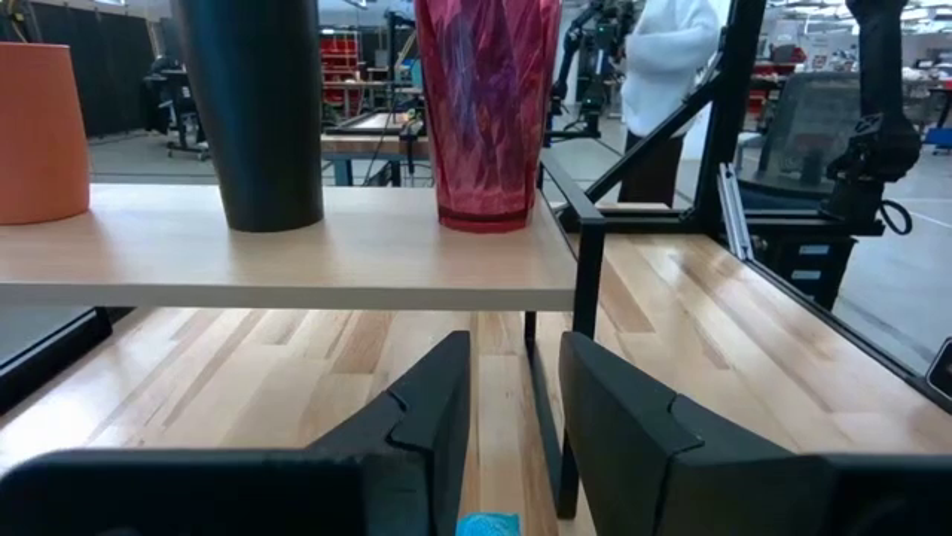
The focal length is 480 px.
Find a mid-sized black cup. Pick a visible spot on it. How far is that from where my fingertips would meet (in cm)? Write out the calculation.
Where the fingertips would meet: pixel (524, 356), depth ≈ 11.0 cm
Mid-sized black cup: pixel (249, 37), depth ≈ 24.3 cm
Forward = object depth − fingertip depth = 24.3 − 11.0 = 13.3 cm
Right of the fingertips ≈ -12.7 cm
Down from the fingertips ≈ -13.8 cm
Straight-line distance = √(forward² + right² + down²) = √(13.3² + (-12.7)² + (-13.8)²) = 23.0 cm
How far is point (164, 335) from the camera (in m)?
0.46
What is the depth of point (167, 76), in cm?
444.6
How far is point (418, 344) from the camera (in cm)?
45.4
